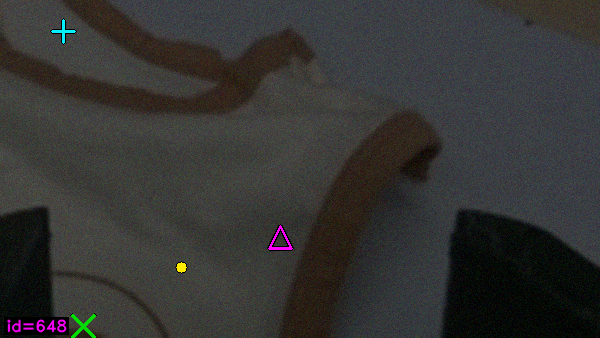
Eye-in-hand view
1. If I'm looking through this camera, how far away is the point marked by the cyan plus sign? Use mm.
230
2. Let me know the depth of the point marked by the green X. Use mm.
175
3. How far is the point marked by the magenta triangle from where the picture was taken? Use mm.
198
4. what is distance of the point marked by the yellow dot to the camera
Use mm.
190
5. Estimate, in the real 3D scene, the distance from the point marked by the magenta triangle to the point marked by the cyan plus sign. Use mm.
102
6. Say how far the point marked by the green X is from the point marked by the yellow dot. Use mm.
31
